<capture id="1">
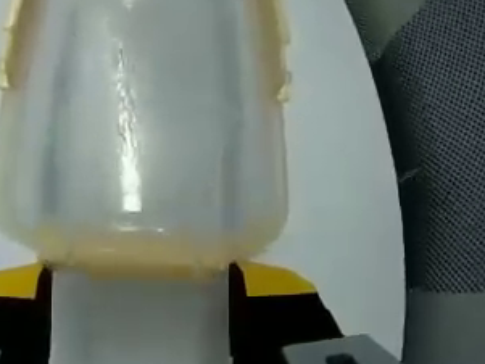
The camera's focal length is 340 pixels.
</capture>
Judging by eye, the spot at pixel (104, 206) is 15.8cm from the camera.
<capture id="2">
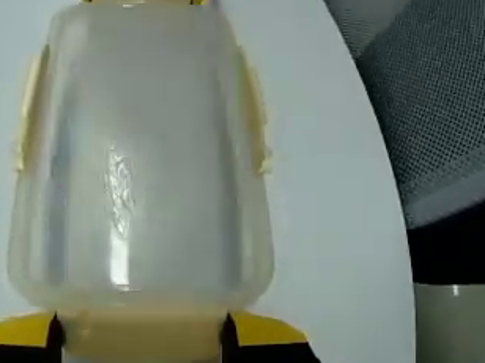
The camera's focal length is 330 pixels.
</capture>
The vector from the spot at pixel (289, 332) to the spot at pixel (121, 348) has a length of 5.9cm.
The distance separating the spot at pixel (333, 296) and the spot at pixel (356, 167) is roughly 9.4cm.
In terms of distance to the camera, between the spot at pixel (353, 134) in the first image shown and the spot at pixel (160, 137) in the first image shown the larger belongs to the spot at pixel (353, 134) in the first image shown.
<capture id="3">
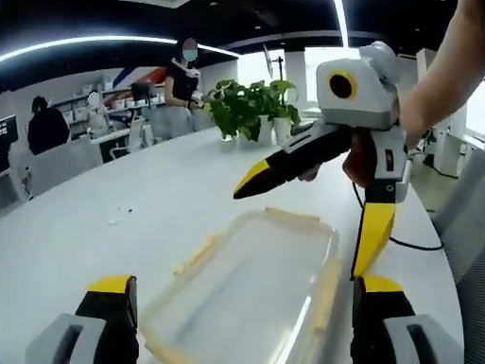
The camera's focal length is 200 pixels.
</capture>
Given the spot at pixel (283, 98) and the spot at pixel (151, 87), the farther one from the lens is the spot at pixel (151, 87).
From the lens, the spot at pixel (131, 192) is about 47.8cm away.
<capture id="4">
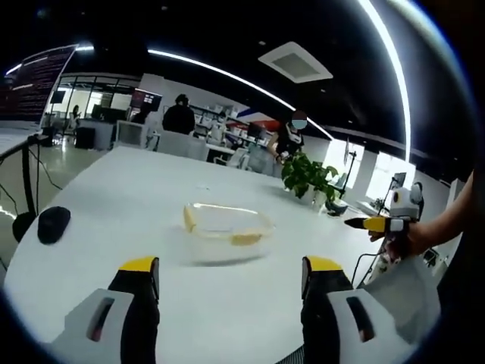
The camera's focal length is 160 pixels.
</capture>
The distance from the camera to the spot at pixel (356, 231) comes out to 69.4cm.
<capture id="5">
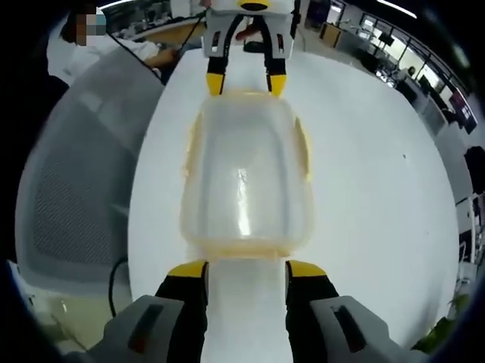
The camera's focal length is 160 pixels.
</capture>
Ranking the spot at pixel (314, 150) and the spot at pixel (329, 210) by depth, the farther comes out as the spot at pixel (314, 150).
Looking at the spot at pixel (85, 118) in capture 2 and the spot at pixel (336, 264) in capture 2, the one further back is the spot at pixel (336, 264) in capture 2.
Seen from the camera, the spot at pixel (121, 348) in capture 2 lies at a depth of 10.4cm.
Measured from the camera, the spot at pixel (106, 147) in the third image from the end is 255.2cm away.
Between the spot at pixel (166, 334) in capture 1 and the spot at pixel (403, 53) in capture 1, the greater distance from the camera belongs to the spot at pixel (403, 53) in capture 1.
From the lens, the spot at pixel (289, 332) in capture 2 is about 10.0cm away.
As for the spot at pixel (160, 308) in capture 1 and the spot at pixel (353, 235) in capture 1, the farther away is the spot at pixel (353, 235) in capture 1.
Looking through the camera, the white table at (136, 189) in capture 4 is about 42.4cm away.
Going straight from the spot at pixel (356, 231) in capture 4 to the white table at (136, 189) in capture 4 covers 104.8cm.
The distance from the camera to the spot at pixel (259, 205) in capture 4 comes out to 65.4cm.
